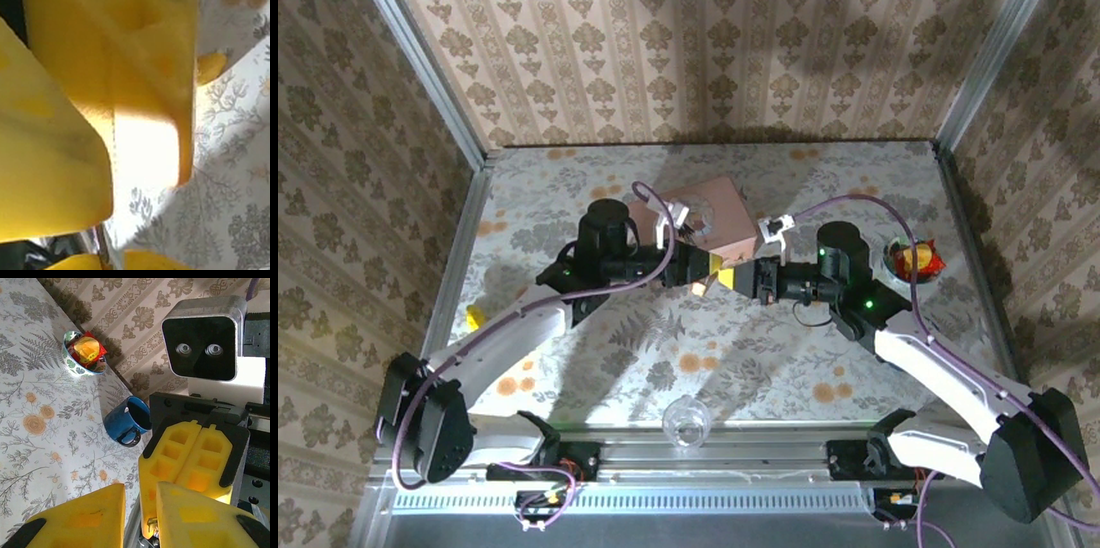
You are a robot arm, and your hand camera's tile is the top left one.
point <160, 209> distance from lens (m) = 0.508
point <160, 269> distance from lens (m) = 0.086
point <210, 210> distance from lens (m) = 0.459
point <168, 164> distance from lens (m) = 0.095
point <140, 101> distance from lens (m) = 0.096
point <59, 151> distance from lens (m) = 0.080
